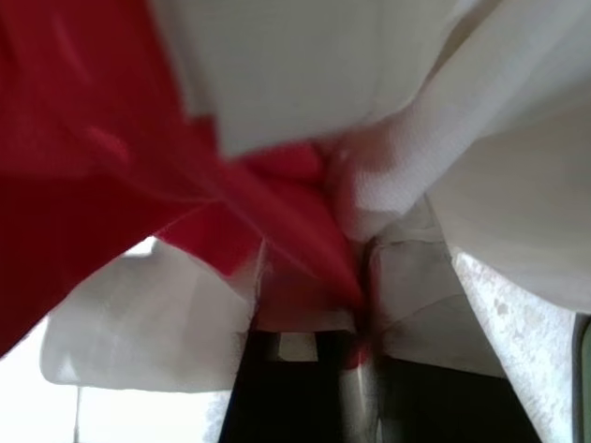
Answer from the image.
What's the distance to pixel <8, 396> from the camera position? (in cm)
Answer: 46.6 cm
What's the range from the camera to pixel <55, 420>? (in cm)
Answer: 48.3 cm
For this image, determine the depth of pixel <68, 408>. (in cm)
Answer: 48.4 cm
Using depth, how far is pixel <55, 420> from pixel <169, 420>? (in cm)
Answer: 9.1 cm
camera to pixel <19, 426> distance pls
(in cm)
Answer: 47.3 cm
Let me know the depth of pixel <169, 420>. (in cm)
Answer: 51.7 cm
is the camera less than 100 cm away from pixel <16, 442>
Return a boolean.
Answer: true
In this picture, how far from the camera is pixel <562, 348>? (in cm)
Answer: 66.4 cm
